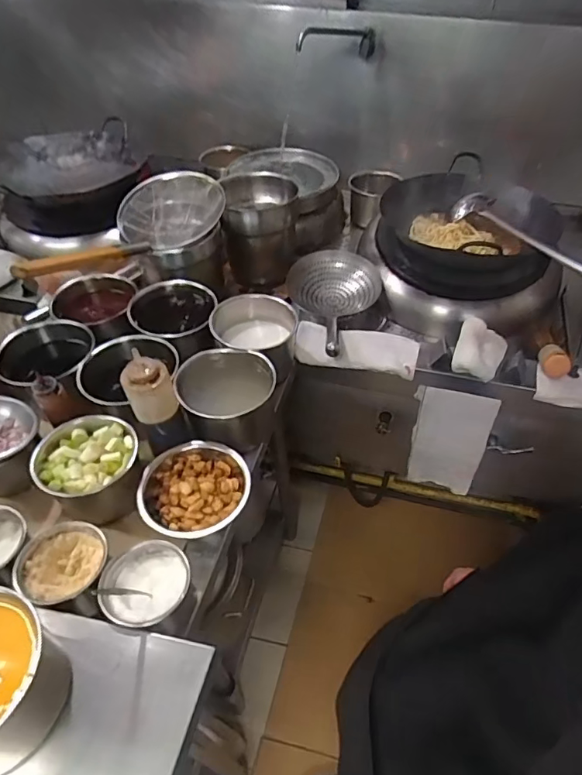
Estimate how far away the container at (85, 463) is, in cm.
81.2
